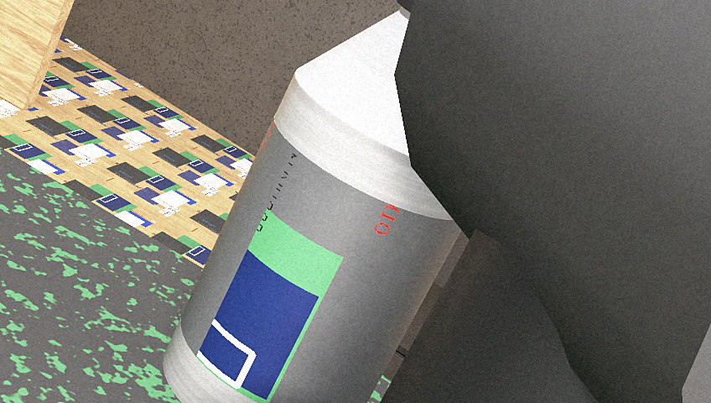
### i need the depth for the bottle at (317, 243)
Measure in m. Number only.
0.293

### Can you tell how much farther the camera is from the surface at (422, 313) than from the surface at (335, 247) in m? Number only.
1.462

### Is the surface at (428, 329) nearer the camera than the surface at (331, 162) is?
yes

### Please report the distance between the lens and the surface at (574, 190). Measure in m. Number only.
0.163

### From this vantage point, how far off is the surface at (454, 393) in m? Number only.
0.194

### Estimate, in the real 3D scene, the distance from the surface at (428, 329) to the bottle at (317, 243). Measure in m. Number only.
0.087

